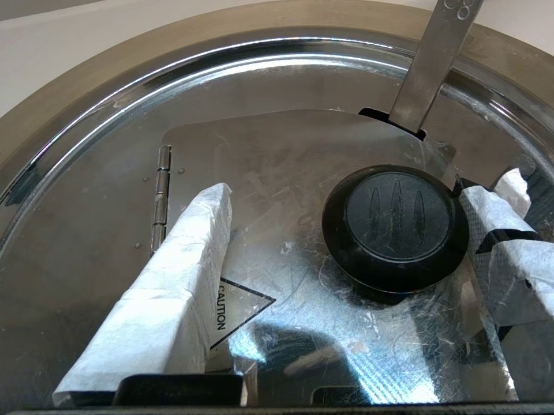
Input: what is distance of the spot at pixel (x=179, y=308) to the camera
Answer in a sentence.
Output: The depth of the spot at pixel (x=179, y=308) is 74 millimeters.
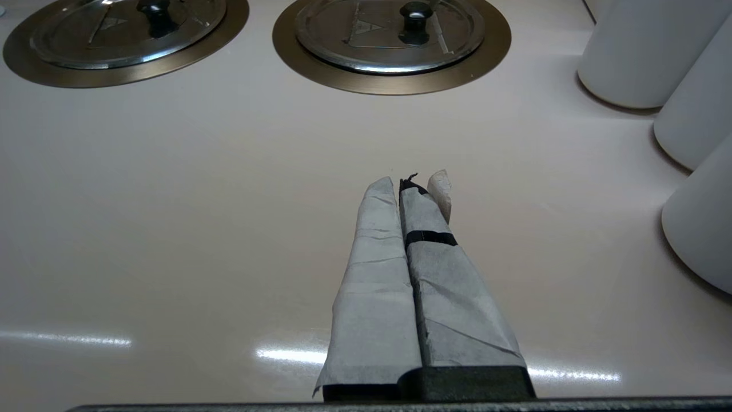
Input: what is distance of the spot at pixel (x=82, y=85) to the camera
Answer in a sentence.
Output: The depth of the spot at pixel (x=82, y=85) is 386 millimeters.
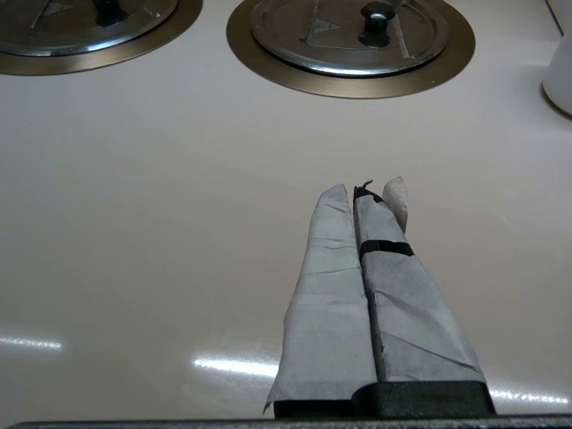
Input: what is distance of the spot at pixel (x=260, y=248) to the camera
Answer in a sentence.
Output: The depth of the spot at pixel (x=260, y=248) is 269 millimeters.
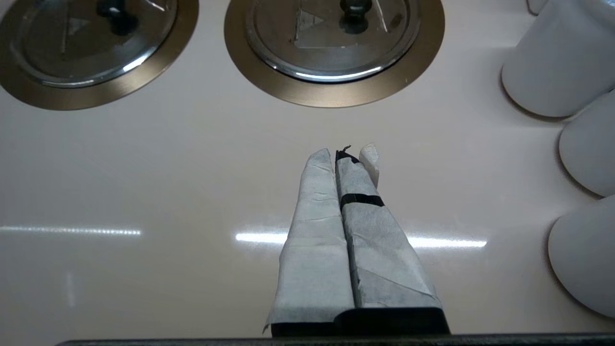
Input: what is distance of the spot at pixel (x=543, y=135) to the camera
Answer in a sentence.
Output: The depth of the spot at pixel (x=543, y=135) is 334 millimeters.
